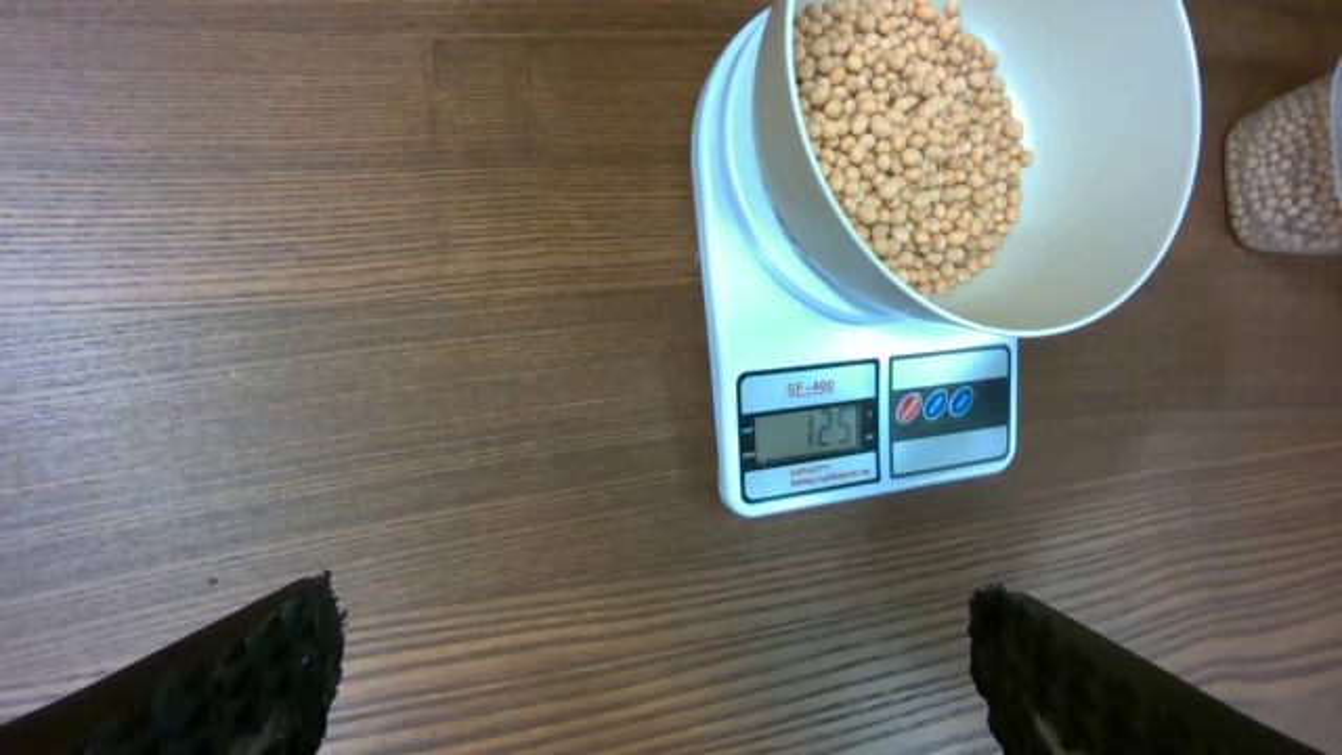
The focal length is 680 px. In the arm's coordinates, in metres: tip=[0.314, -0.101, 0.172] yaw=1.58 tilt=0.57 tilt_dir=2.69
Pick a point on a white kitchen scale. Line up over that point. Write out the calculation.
White kitchen scale: at (864, 397)
Spot straight below the gripper: (540, 482)
Error right in the picture ≈ 0.135 m
Error up in the picture ≈ 0.037 m
Picture right, in the arm's axes = (cos(yaw), sin(yaw)) = (cos(1.58), sin(1.58)) = (-0.009, 1.000)
Picture up, in the arm's axes = (-sin(yaw), cos(yaw)) = (-1.000, -0.009)
Move = error right × picture right + error up × picture up = 0.135 × (-0.009, 1.000) + 0.037 × (-1.000, -0.009) = (-0.038, 0.135) m
New position = tip + move = (0.314, -0.101) + (-0.038, 0.135) = (0.276, 0.034) m
Distance to move = √((-0.038)² + 0.135²) = 0.140 m
Lined up already (within 0.02 m)? 0.140 ≥ 0.02, so no
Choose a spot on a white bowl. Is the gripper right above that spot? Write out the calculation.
White bowl: at (1097, 72)
Spot straight below the gripper: (540, 482)
Error right in the picture ≈ 0.206 m
Error up in the picture ≈ 0.165 m
Picture right, in the arm's axes = (cos(yaw), sin(yaw)) = (cos(1.58), sin(1.58)) = (-0.009, 1.000)
Picture up, in the arm's axes = (-sin(yaw), cos(yaw)) = (-1.000, -0.009)
Move = error right × picture right + error up × picture up = 0.206 × (-0.009, 1.000) + 0.165 × (-1.000, -0.009) = (-0.167, 0.205) m
New position = tip + move = (0.314, -0.101) + (-0.167, 0.205) = (0.147, 0.104) m
Distance to move = √((-0.167)² + 0.205²) = 0.264 m
Lined up (within 0.02 m)? 0.264 ≥ 0.02, so no
